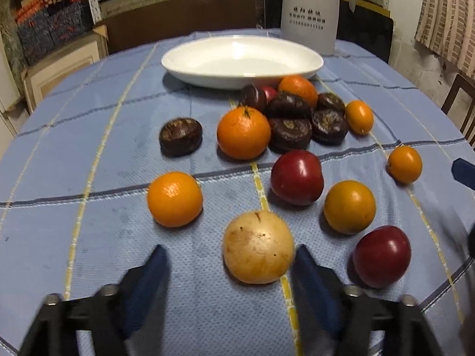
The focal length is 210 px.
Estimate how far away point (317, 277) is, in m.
0.09
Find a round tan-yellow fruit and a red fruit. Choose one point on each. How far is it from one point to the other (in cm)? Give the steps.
Round tan-yellow fruit: pixel (259, 243), depth ≈ 10.4 cm
Red fruit: pixel (381, 257), depth ≈ 9.4 cm
Gap in the image plane ≈ 7.2 cm
Depth gap = 10.4 − 9.4 = 1.0 cm
Total distance = √(gap in the image plane² + depth gap²) = √(7.2² + 1.0²) = 7.3 cm
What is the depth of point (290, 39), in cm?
38.5
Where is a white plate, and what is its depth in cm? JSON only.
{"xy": [228, 62], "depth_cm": 31.9}
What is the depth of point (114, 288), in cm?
7.2
